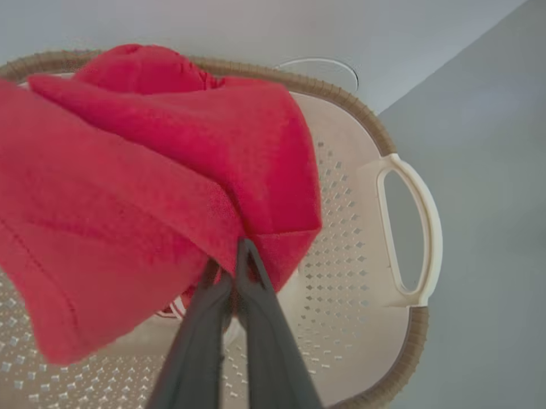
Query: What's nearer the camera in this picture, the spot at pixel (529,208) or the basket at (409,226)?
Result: The basket at (409,226).
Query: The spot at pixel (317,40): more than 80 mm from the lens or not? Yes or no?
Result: Yes.
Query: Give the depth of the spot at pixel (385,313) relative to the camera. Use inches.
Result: Around 8.0 in.
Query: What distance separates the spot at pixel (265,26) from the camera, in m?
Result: Around 0.177 m.
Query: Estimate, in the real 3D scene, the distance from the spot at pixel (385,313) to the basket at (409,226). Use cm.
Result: Around 21.6 cm.
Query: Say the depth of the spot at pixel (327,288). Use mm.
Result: Around 250 mm.
